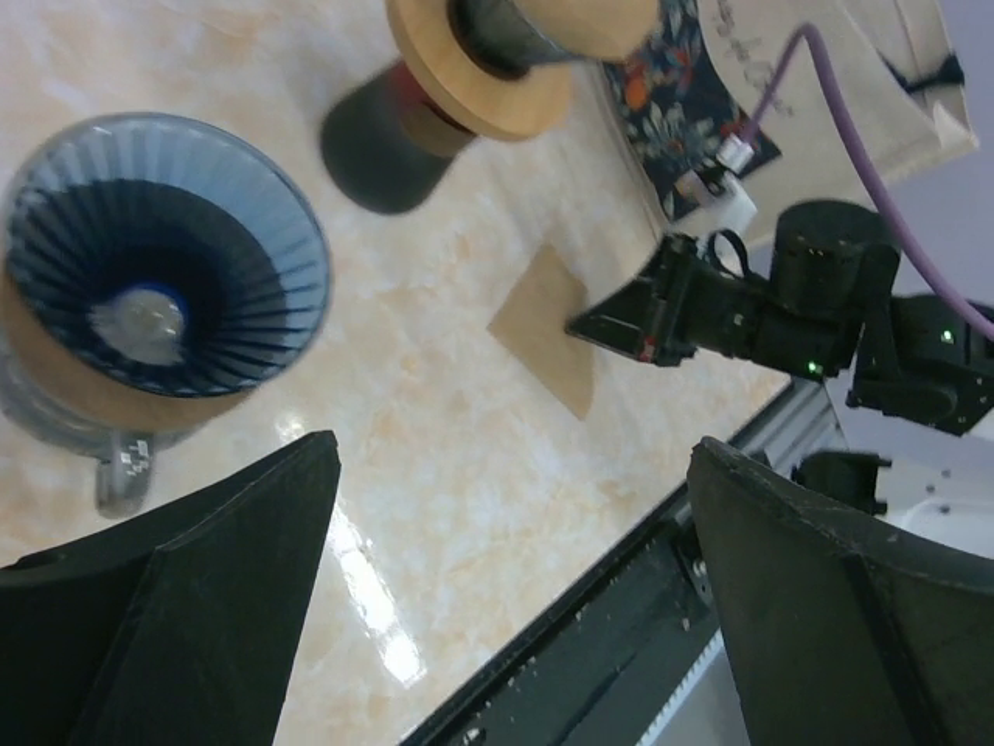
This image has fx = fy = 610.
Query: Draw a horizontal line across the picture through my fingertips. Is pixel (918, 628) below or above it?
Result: Below
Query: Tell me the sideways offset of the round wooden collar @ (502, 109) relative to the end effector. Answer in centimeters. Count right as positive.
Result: -0.5
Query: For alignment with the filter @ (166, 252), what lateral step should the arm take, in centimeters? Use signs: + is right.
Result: -14.0
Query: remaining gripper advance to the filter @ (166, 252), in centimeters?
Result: 11.3
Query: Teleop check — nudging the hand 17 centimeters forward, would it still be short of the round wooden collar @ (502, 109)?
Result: Yes
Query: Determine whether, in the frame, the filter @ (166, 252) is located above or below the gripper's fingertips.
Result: Above
